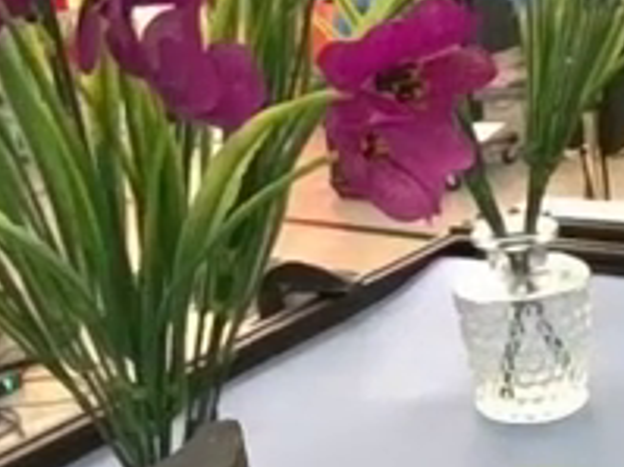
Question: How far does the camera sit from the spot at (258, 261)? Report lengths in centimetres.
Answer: The spot at (258, 261) sits about 28.2 cm away.

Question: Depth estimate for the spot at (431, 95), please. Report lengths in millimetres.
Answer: It's about 167 mm away.

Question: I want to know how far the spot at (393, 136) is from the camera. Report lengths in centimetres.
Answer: It's about 17.0 cm away.

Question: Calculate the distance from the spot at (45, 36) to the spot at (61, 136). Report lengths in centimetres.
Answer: It's about 2.2 cm.

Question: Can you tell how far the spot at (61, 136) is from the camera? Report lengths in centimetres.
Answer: That's 22.7 cm.

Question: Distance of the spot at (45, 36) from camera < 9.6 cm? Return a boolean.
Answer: False

